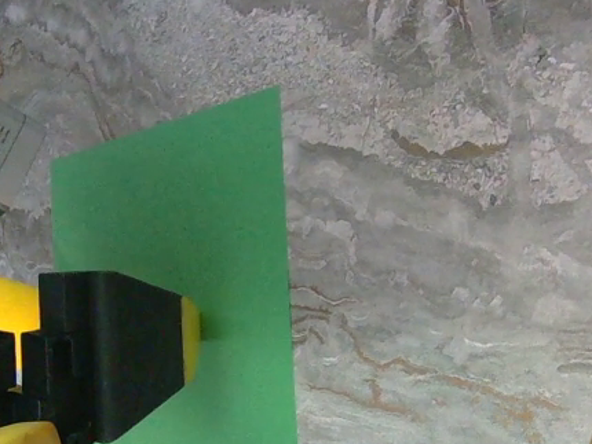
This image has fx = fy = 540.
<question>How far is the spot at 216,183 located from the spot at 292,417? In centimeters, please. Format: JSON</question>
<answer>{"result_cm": 10.5}</answer>
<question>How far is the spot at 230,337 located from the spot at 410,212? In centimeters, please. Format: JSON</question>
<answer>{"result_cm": 10.3}</answer>
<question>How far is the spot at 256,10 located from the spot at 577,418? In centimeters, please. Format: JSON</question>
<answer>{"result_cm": 19.1}</answer>
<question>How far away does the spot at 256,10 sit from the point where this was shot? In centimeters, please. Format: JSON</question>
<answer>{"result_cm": 22.8}</answer>
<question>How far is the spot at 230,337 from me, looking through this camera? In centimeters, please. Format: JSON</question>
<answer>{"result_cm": 23.5}</answer>
